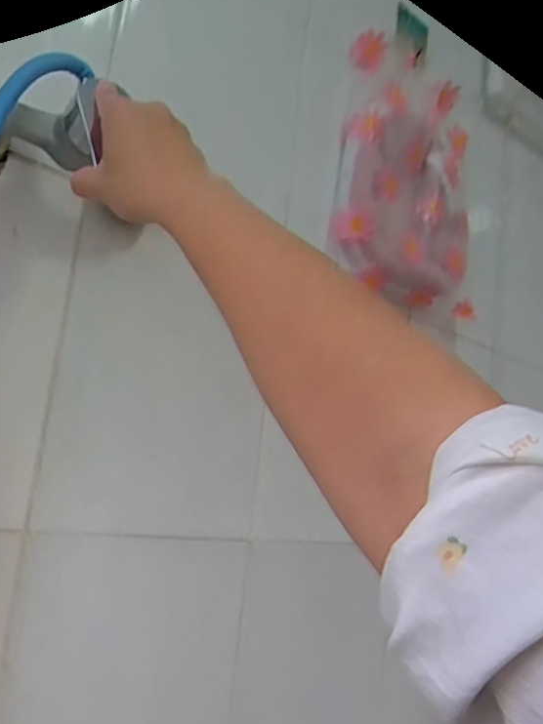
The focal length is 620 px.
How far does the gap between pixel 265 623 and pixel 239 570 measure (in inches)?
2.42

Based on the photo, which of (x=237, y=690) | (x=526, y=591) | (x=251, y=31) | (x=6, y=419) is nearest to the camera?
(x=526, y=591)

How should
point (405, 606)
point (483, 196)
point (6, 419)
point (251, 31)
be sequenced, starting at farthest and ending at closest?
point (483, 196)
point (251, 31)
point (6, 419)
point (405, 606)

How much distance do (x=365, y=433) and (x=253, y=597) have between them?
1.552 feet

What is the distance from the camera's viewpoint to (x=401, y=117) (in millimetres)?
839

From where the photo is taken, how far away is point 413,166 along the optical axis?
2.847ft

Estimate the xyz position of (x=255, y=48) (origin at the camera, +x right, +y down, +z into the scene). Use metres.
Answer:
(-0.021, -0.407, 0.809)

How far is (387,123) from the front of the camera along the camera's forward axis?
823 mm

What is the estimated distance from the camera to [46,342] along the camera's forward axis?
55.8cm

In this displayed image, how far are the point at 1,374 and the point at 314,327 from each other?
1.222 feet

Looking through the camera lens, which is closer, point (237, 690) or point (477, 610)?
point (477, 610)

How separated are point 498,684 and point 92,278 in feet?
1.651

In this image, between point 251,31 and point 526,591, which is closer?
point 526,591

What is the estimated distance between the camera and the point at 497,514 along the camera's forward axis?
0.188 m

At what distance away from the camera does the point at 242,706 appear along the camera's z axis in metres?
0.648

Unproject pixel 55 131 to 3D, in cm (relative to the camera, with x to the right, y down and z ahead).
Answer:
(-17.4, -18.5, 50.0)

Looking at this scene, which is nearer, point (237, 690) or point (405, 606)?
point (405, 606)

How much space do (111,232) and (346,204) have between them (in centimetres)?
32.3

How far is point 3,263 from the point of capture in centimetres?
54.5

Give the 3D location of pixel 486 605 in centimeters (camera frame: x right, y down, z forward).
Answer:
(6.2, 7.0, 17.7)

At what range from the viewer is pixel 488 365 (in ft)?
3.447

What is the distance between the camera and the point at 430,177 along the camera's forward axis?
87.6 cm

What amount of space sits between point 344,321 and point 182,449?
44.0cm
